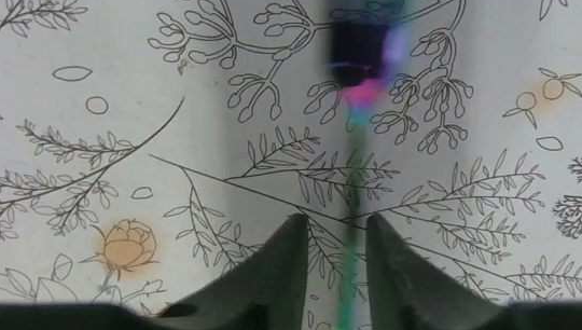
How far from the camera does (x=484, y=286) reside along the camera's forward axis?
159mm

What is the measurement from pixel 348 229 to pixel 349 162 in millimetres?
23

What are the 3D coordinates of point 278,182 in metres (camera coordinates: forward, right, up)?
(0.151, -0.004, -0.006)

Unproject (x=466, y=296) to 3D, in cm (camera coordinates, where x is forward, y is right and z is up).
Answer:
(8.0, 3.1, -2.3)

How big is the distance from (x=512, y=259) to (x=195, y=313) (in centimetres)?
12.3

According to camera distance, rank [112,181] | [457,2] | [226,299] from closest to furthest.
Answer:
[226,299], [457,2], [112,181]

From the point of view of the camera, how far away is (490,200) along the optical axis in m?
0.149

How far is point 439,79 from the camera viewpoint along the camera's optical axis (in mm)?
138

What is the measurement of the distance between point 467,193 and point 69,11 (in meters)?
0.132

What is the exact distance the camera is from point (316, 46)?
0.138 metres

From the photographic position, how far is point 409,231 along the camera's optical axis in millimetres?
154

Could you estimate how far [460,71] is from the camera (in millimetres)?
137

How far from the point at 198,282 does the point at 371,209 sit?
0.211ft

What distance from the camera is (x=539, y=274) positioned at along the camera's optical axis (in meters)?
0.156

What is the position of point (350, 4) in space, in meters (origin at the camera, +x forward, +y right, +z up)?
(0.133, 0.017, 0.046)

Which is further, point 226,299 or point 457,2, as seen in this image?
point 457,2

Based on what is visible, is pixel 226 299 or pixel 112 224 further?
pixel 112 224

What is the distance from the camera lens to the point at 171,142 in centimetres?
14.9

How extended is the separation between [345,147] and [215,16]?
0.179ft

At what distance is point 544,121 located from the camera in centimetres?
14.0

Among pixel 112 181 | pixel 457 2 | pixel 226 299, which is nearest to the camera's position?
pixel 226 299

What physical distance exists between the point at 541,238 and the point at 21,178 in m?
0.172
